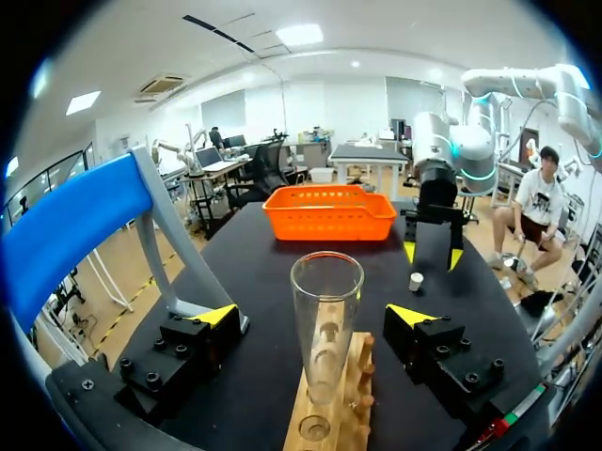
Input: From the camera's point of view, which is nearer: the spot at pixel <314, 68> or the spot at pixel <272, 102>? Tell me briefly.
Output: the spot at pixel <314, 68>
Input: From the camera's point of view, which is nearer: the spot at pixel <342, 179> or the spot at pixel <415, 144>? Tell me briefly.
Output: the spot at pixel <415, 144>
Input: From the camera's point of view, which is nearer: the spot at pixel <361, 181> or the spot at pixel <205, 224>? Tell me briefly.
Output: the spot at pixel <205, 224>
